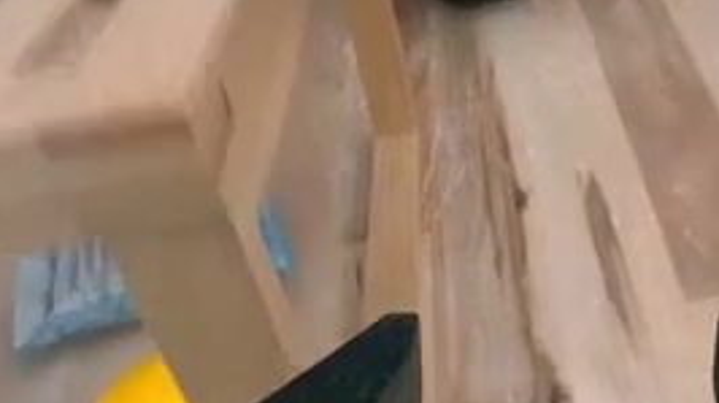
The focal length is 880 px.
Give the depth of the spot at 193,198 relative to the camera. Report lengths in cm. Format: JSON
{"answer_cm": 11.9}

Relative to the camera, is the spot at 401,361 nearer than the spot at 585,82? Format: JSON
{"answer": true}

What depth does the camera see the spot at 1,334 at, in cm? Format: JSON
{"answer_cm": 35.4}

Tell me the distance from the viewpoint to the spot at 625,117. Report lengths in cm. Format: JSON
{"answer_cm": 38.5}

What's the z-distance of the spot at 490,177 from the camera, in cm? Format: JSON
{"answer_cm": 37.0}

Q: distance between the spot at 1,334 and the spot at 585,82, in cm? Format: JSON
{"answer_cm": 27.6}

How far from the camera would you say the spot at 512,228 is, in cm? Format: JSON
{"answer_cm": 33.9}

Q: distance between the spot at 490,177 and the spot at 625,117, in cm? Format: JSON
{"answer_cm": 7.1}

